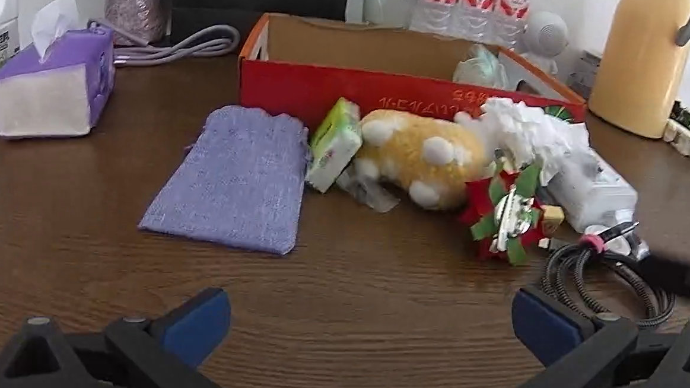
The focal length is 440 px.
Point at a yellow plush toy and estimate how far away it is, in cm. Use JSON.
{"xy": [425, 155], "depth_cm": 29.2}
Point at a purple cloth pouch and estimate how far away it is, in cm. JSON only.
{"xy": [237, 190], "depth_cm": 27.7}
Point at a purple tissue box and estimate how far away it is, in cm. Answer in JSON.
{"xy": [59, 94], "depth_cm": 29.6}
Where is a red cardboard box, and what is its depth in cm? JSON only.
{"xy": [391, 75], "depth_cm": 35.7}
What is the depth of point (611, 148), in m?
0.517
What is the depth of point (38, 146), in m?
0.300
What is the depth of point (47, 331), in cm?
7.3
